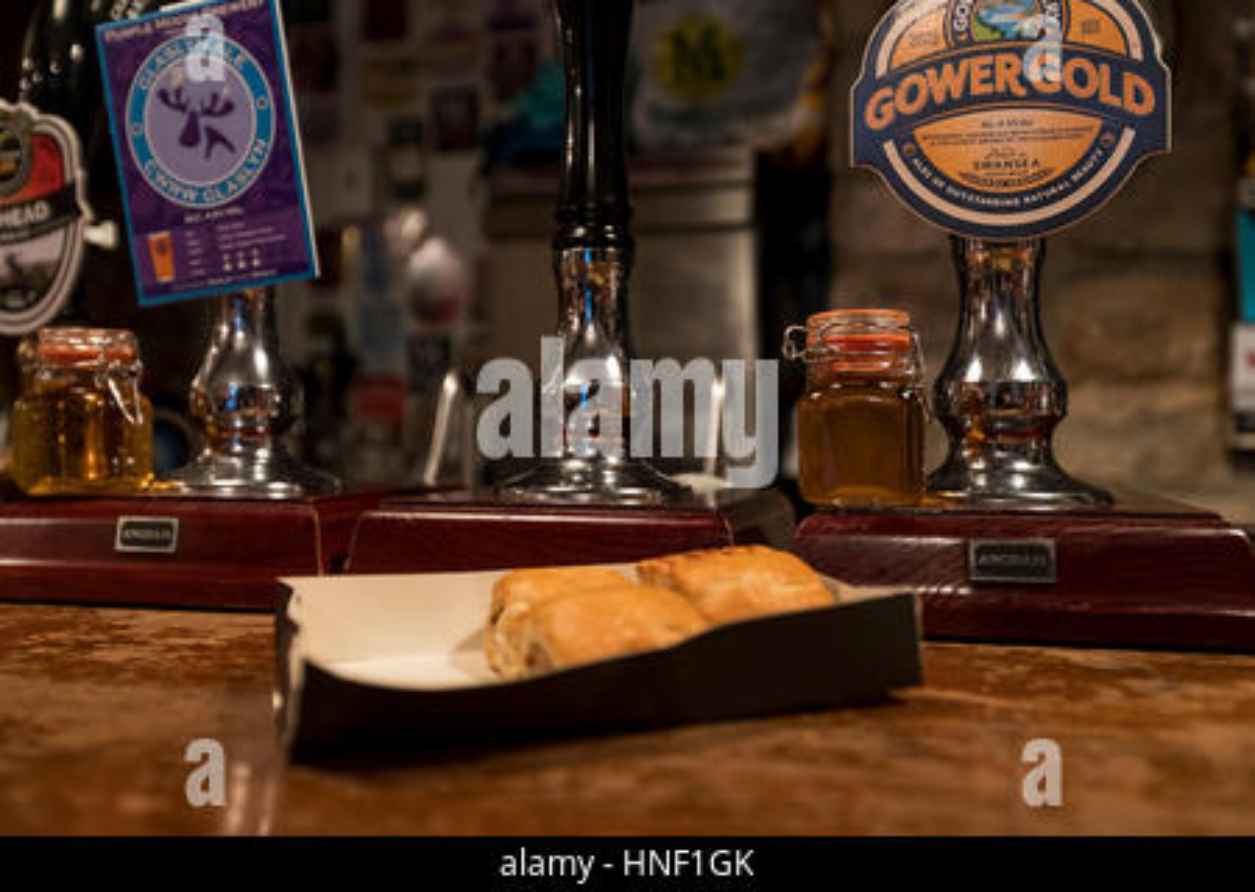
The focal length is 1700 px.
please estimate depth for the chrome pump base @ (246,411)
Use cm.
roughly 81.5 cm
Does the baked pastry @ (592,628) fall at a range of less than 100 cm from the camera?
yes
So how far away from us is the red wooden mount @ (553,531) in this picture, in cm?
roughly 70.7 cm
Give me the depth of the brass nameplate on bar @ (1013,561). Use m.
roughly 0.658 m
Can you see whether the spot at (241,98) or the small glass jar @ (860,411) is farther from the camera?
the spot at (241,98)
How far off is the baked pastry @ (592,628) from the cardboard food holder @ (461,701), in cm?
roughly 4.9 cm
